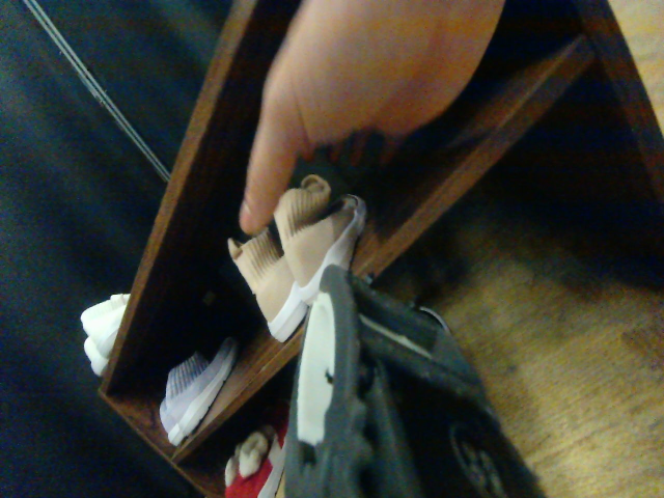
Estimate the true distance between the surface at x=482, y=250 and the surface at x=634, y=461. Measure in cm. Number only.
17.3
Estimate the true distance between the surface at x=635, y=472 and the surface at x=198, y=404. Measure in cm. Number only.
33.1
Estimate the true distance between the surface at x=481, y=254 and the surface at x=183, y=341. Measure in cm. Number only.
36.5
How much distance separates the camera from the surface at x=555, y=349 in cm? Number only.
19.2
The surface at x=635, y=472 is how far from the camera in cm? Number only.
13.4
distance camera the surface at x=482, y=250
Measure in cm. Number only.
28.3
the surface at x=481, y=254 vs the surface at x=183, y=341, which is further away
surface at x=183, y=341
